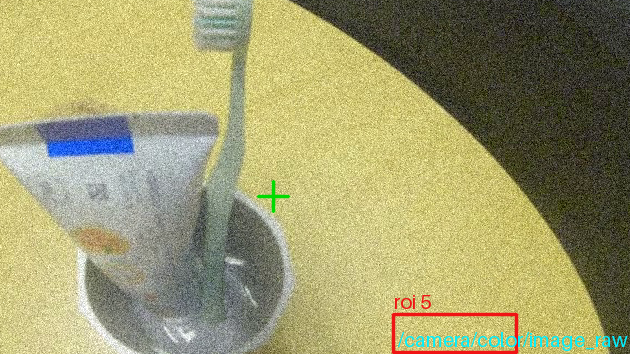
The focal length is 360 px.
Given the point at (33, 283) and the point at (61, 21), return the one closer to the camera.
The point at (33, 283).
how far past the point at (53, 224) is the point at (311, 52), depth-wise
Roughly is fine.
20 cm.
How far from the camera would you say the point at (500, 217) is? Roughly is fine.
31 cm.
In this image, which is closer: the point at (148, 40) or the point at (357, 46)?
The point at (148, 40).
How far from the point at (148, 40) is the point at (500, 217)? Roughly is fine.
40 cm.
